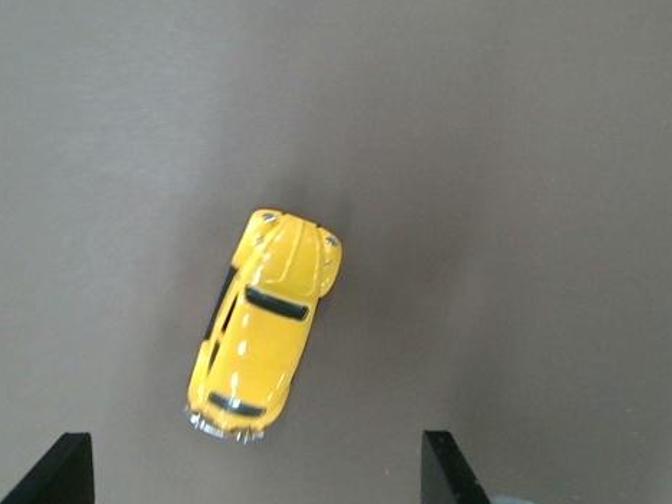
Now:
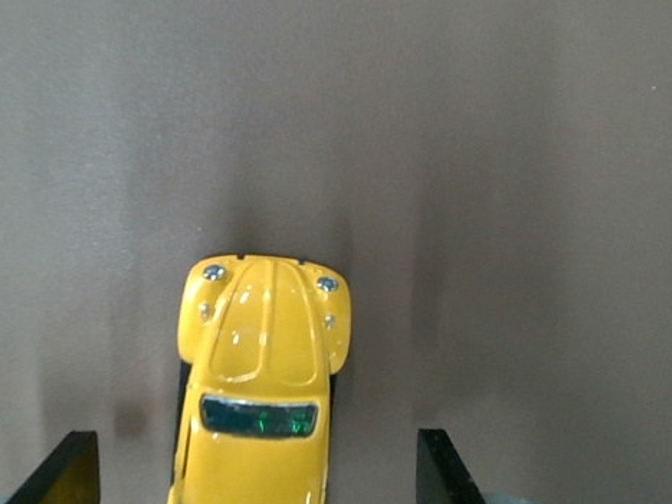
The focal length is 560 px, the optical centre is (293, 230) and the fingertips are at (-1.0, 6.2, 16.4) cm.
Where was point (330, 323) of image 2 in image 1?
[327, 264]
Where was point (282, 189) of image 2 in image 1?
[318, 178]
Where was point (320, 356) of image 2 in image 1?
[316, 282]
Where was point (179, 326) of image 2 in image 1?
[239, 244]
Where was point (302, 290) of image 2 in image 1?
[316, 241]
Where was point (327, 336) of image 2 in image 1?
[323, 272]
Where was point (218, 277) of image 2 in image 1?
[270, 221]
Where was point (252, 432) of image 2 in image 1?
[270, 309]
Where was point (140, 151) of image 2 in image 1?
[236, 122]
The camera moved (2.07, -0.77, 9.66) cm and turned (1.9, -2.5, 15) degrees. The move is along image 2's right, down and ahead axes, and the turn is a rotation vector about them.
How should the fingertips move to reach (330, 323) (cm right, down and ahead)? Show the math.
Same point in image 1: (327, 264)
Lens distortion: small
With the camera's turn undone = (327, 264) rotated by (-1.9, 2.5, -15) degrees = (362, 269)
Disparity in y = 269 - 323 = -54 px
Pixels from centre = 269 - 230 = 39 px
Depth = (focal length · move down - pixels from centre · move ahead) / disparity = (560 · (-0.77) - 39 · 9.66) / (-54) = (-431.2 - 376.74) / (-54) = -807.94 / (-54) = 15.0 cm
Right of the camera = (x - centre x) · depth / focal length = (330 - 293) · 15.0 / 560 = 1.0 cm
Down from the camera = (y - centre y) · depth / focal length = (323 - 230) · 15.0 / 560 = 2.5 cm
From the fingertips = (right, down, depth) - fingertips = (1.0, 2.5, 15.0) - (-1.0, 6.2, 16.4) = (2.0, -3.7, -1.4) cm
Between the fingers? no
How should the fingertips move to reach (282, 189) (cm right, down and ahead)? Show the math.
Same point in image 1: (318, 178)
Lens distortion: small
With the camera's turn undone = (318, 178) rotated by (-1.9, 2.5, -15) degrees = (330, 188)
Disparity in x = 330 - 282 = 48 px
Pixels from centre = 330 - 293 = 37 px
Depth = (focal length · move right - pixels from centre · move ahead) / disparity = (560 · 2.07 - 37 · 9.66) / 48 = (1159.2 - 357.42) / 48 = 801.78 / 48 = 16.7 cm
Right of the camera = (x - centre x) · depth / focal length = (282 - 293) · 16.7 / 560 = -0.3 cm
Down from the camera = (y - centre y) · depth / focal length = (189 - 230) · 16.7 / 560 = -1.2 cm
From the fingertips = (right, down, depth) - fingertips = (-0.3, -1.2, 16.7) - (-1.0, 6.2, 16.4) = (0.7, -7.4, 0.3) cm
Between the fingers? no
